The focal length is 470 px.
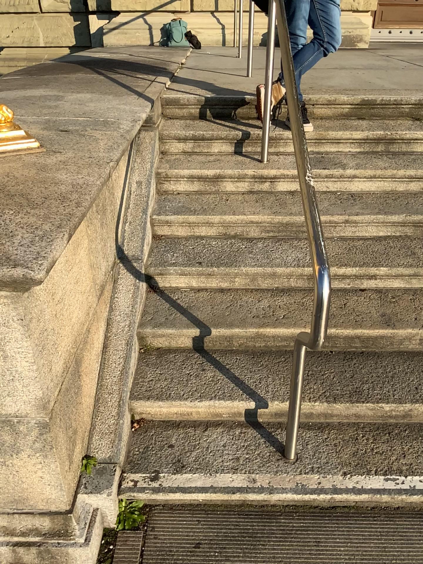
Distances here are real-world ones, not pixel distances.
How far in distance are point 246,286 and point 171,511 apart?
102cm

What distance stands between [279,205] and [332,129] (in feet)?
2.53

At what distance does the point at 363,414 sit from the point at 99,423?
1043mm

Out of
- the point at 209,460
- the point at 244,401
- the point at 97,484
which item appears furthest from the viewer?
the point at 244,401

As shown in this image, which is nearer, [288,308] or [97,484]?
[97,484]

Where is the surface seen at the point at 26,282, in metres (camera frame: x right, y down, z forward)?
(-0.38, 0.01, 0.95)

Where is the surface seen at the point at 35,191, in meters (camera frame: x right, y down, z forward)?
(-0.50, -0.24, 1.34)

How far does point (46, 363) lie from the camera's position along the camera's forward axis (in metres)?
1.26

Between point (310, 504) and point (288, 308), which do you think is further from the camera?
point (288, 308)

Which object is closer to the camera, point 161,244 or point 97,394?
point 97,394

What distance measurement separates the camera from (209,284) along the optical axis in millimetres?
2234

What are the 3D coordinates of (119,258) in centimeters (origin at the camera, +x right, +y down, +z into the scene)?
(-41, -8, 207)

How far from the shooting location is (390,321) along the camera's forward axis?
216 centimetres

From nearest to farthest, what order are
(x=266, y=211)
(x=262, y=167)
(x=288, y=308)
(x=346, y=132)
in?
(x=288, y=308) → (x=266, y=211) → (x=262, y=167) → (x=346, y=132)

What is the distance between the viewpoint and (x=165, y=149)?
2830 mm

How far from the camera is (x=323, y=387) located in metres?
1.90

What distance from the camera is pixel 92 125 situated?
2.04 meters

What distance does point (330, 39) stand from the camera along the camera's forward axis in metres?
2.53

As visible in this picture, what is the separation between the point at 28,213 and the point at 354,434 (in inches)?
58.2

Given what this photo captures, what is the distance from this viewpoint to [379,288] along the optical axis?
2.23 metres

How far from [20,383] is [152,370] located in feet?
2.53

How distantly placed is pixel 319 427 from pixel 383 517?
1.25 feet

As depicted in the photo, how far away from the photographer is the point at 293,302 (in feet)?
7.30
